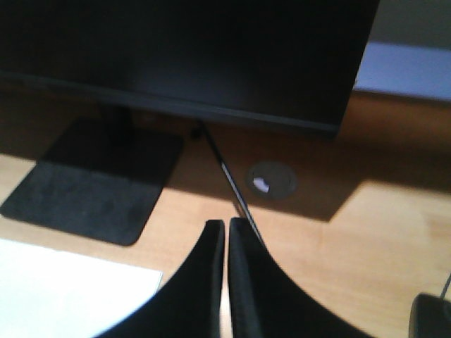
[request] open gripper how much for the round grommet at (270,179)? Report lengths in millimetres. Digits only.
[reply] 68
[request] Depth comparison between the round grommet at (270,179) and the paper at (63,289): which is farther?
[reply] round grommet
